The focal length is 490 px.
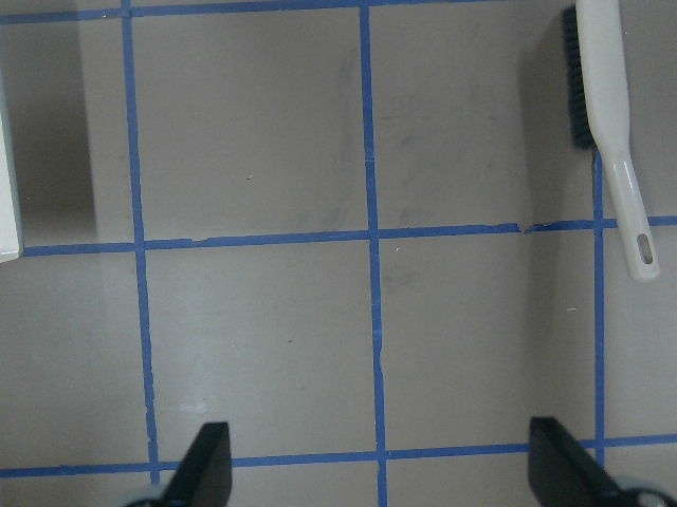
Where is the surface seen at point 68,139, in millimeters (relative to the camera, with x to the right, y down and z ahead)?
(-278, -119, 502)

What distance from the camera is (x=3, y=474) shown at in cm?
52.3

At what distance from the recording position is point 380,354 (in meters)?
0.521

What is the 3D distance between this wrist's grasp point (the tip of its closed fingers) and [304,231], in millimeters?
364

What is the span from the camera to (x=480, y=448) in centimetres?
52.9

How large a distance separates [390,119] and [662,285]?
33.9cm

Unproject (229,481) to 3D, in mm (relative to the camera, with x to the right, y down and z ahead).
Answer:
(-33, 67, 145)

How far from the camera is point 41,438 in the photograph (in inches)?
20.53

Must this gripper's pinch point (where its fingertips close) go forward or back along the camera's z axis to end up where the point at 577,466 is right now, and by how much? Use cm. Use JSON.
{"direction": "back", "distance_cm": 4.3}

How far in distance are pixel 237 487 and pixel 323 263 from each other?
25.9 centimetres

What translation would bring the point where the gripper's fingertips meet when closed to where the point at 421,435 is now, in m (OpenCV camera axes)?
(0.076, 0.136, 0.367)

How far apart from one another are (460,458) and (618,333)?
0.216 metres

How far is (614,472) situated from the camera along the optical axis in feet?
1.750

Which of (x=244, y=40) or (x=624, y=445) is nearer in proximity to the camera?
(x=244, y=40)

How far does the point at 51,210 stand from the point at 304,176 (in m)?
0.263

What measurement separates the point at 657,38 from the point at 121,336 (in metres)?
0.639

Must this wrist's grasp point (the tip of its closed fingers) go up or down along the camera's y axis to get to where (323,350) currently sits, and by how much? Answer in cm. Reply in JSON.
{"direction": "down", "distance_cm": 4.2}

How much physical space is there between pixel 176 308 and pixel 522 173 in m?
0.388

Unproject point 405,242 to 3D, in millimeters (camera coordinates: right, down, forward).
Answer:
(69, -14, 514)

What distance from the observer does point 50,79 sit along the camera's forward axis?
498 mm

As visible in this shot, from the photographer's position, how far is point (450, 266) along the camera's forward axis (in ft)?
1.694

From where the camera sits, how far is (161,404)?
52.1 cm

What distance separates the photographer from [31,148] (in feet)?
1.646
